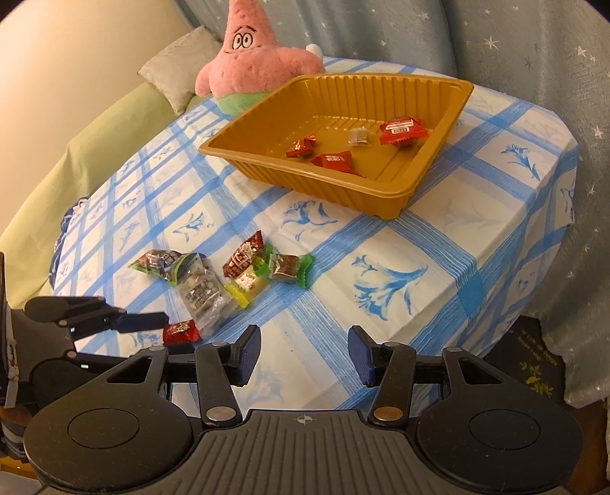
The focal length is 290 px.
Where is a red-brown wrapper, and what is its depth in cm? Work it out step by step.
Pixel: (252, 246)
Edges: (223, 273), (263, 240)
Apparent size = √((263 - 223)² + (273 - 240)²) = 52 px
Actual size ≈ 5.0 cm
Distance = focal length × actual size / apparent size = 290 × 5.0 / 52 = 27.9 cm
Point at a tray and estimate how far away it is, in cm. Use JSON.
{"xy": [327, 105], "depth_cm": 38.0}
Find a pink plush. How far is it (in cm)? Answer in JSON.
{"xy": [251, 66], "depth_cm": 37.1}
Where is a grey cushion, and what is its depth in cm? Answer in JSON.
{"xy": [172, 71], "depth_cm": 105.6}
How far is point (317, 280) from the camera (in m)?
0.235
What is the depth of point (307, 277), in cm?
24.0
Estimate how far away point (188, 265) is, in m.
0.275
